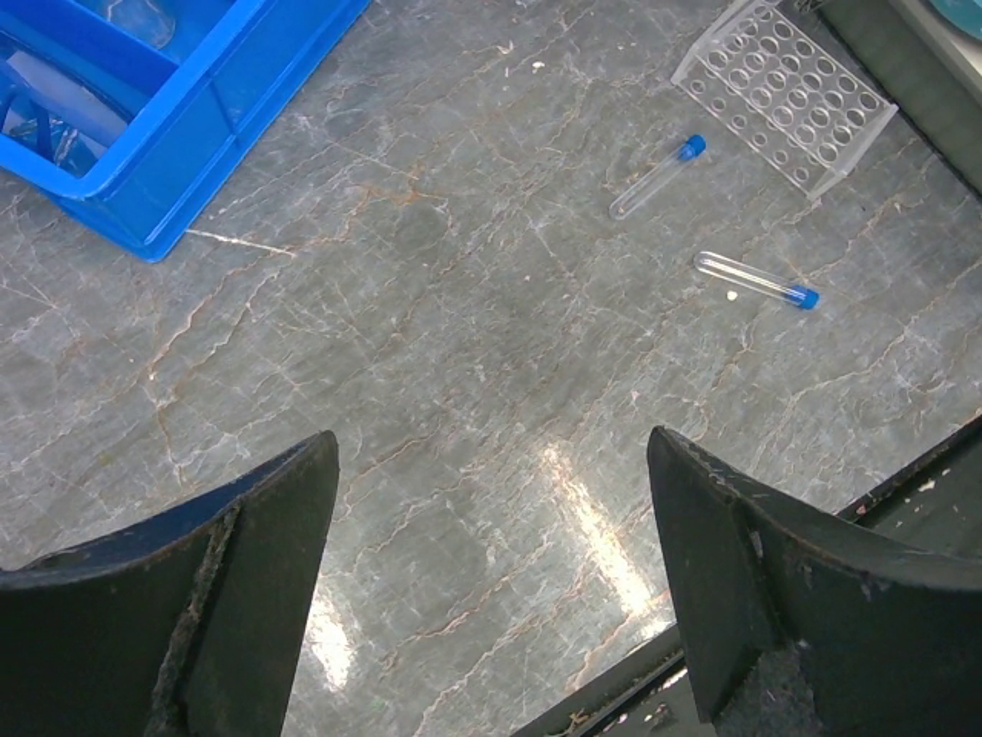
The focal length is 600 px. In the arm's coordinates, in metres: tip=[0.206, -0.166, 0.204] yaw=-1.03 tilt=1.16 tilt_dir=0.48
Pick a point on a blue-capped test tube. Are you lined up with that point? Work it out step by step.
Blue-capped test tube: at (694, 146)
Going straight down, the gripper lands at: (444, 497)
Error right in the image: about 0.160 m
Error up in the image: about 0.230 m
Image right, in the arm's axes = (cos(yaw), sin(yaw)) = (cos(-1.03), sin(-1.03)) = (0.515, -0.857)
Image up, in the arm's axes = (-sin(yaw), cos(yaw)) = (0.857, 0.515)
Move = error right * image right + error up * image up = 0.160 * (0.515, -0.857) + 0.230 * (0.857, 0.515) = (0.280, -0.019) m
New position = tip + move = (0.206, -0.166) + (0.280, -0.019) = (0.486, -0.185) m
Length of the move = sqrt(0.280^2 + (-0.019)^2) = 0.281 m
Lined up (within 0.02 m)? 0.281 >= 0.02, so no
